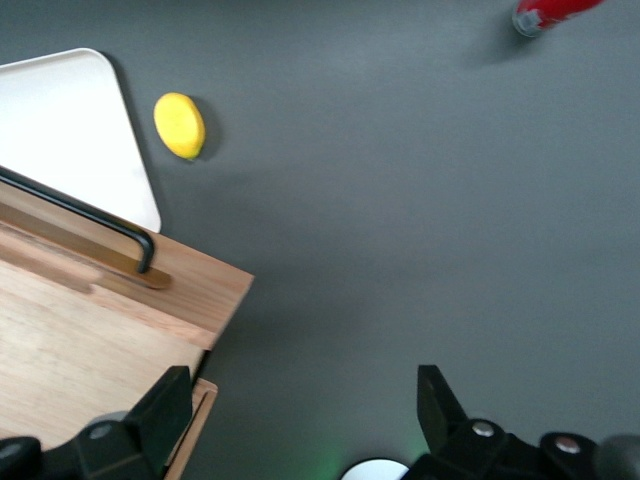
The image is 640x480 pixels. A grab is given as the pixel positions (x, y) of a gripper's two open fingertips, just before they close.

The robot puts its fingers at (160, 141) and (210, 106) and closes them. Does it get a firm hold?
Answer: Yes

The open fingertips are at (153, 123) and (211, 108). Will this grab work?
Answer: Yes

